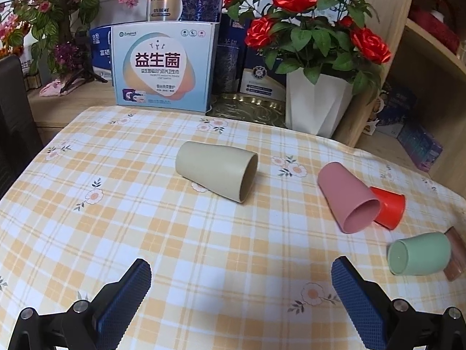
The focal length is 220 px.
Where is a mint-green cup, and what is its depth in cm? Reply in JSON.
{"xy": [419, 252], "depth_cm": 23.7}
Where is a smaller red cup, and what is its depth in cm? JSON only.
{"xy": [390, 207], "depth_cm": 30.0}
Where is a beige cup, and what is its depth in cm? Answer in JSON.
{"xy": [215, 175], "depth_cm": 28.4}
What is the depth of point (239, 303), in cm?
22.1
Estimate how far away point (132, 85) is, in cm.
49.7
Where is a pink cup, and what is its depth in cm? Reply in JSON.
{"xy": [344, 200], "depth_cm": 29.0}
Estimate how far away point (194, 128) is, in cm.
44.4
